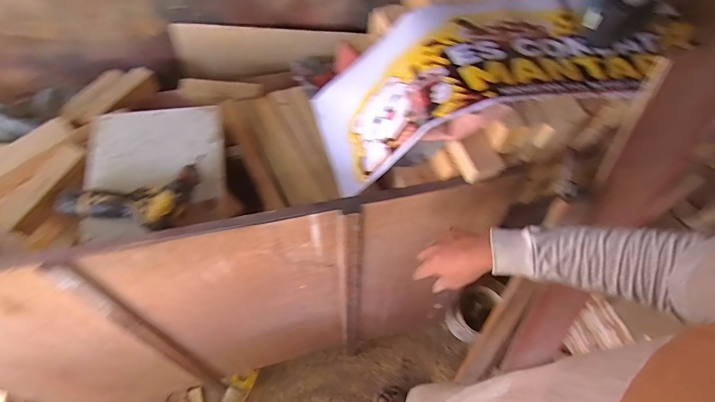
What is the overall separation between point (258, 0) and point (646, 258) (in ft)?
3.383

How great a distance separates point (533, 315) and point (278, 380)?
1.001 m

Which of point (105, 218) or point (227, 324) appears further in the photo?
point (227, 324)

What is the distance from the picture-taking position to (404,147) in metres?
0.697

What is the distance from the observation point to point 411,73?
70.8 cm

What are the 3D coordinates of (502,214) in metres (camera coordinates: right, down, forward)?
(0.317, 0.031, 0.837)

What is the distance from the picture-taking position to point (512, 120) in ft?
2.032

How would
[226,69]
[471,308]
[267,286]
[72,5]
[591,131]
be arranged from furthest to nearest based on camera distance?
[471,308], [226,69], [72,5], [267,286], [591,131]

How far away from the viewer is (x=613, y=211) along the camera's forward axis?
1.420m

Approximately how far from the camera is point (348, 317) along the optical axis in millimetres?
1114

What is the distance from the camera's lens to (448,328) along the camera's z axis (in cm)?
155.5

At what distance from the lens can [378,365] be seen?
59.10 inches

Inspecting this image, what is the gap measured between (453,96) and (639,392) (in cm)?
50.0

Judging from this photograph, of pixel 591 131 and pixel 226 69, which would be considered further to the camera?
pixel 226 69

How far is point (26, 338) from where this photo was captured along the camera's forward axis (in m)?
0.781

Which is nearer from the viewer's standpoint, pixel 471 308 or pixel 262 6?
pixel 262 6

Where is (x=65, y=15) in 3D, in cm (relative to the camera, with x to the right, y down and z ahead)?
(-71.8, -45.8, 96.2)

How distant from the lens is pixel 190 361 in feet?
3.486

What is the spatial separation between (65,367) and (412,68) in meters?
1.079

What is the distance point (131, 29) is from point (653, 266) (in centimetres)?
121.8

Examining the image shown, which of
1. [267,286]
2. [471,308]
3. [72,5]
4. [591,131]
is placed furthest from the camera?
[471,308]

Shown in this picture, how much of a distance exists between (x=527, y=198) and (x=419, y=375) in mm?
914

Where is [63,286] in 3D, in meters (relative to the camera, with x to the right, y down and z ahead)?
(-0.482, 0.141, 0.636)
